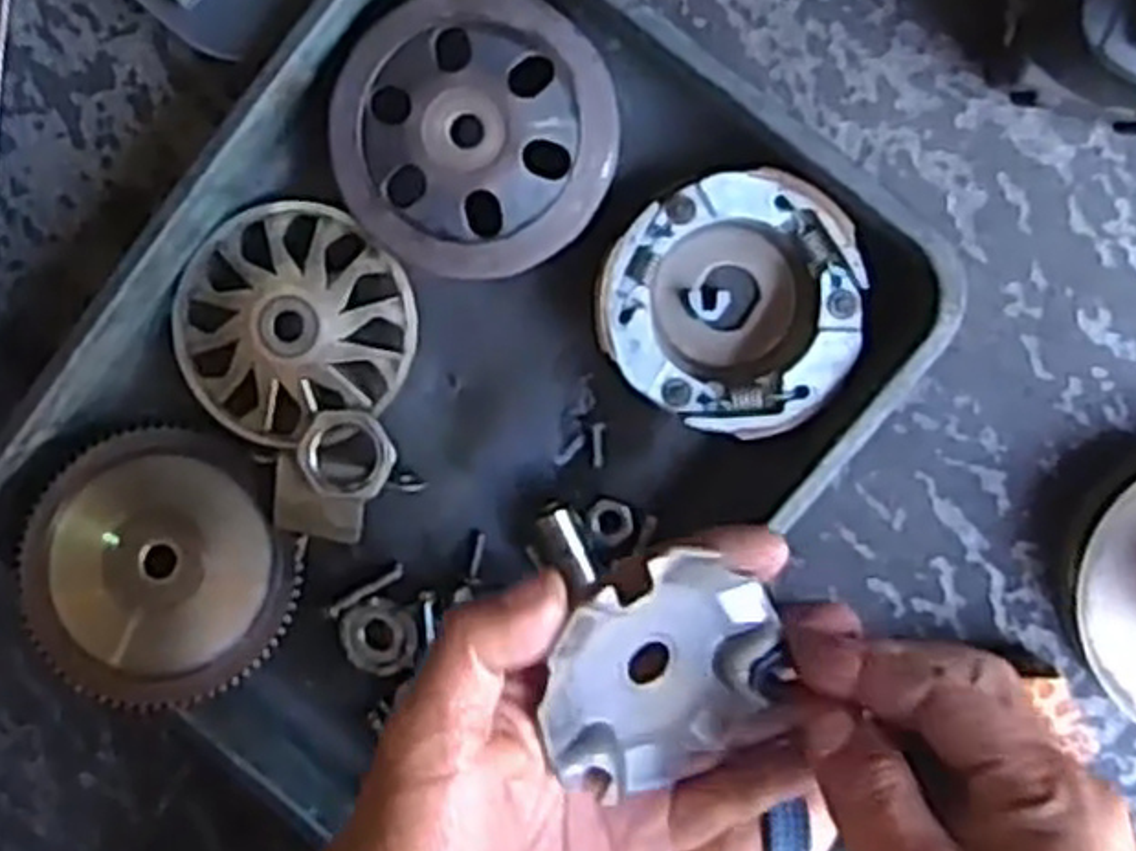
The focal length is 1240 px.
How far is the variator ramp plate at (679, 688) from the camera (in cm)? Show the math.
Opposite edges: (543, 678), (792, 678)
Real span: about 7.4 cm
Span in pixels = 792 - 543 = 249 px
Depth = focal length * real span / span in pixels = 1240 * 7.4 / 249 = 36.9 cm
